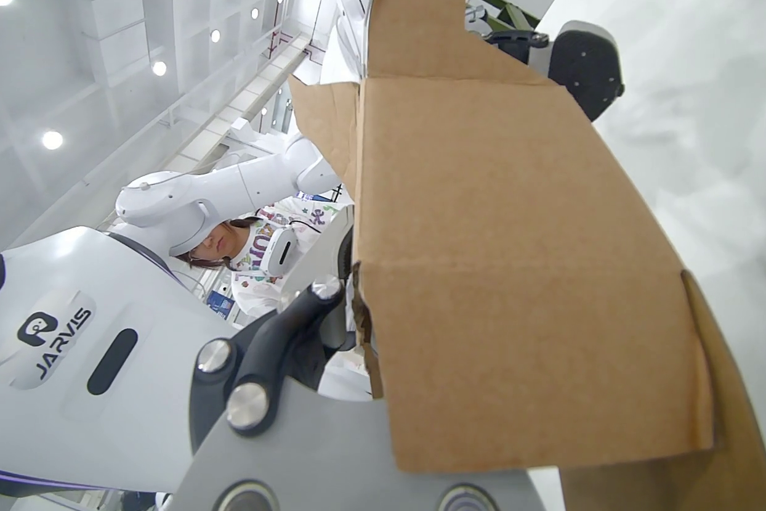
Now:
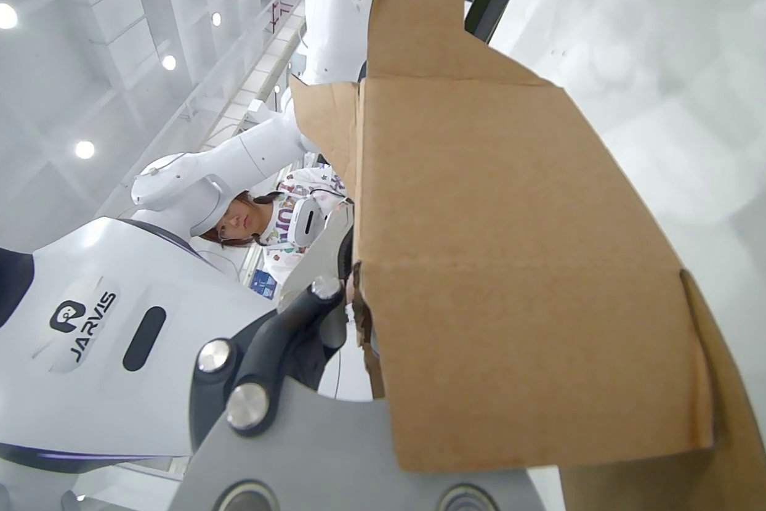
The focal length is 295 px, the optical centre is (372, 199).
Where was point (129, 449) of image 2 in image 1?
[79, 477]
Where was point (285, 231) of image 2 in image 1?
[258, 258]
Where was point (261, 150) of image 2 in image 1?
[258, 184]
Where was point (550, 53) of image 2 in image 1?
hidden
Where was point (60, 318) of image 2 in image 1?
[29, 330]
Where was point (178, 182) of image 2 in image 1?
[170, 202]
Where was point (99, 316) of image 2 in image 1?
[71, 333]
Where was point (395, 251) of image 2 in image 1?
moved
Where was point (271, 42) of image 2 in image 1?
[266, 67]
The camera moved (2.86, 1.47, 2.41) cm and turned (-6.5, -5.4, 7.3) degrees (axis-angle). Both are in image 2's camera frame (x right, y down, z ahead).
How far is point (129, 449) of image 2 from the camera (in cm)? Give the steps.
Same point in image 1: (79, 477)
Lens distortion: too large to triangulate
Depth ≈ 29.1 cm
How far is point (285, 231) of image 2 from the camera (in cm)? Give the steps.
Same point in image 1: (258, 258)
Lens distortion: small
Without the rotation = (258, 258) rotated by (6.5, 5.4, -7.3) degrees = (296, 234)
Disparity in x = 296 - 285 = 11 px
Pixels from centre = 296 - 372 = -76 px
Depth = (focal length · move right - pixels from centre · move ahead) / disparity = (295 · 2.86 - (-76) · 2.41) / 11 = (843.7 - (-183.16)) / 11 = 1026.86 / 11 = 93.4 cm
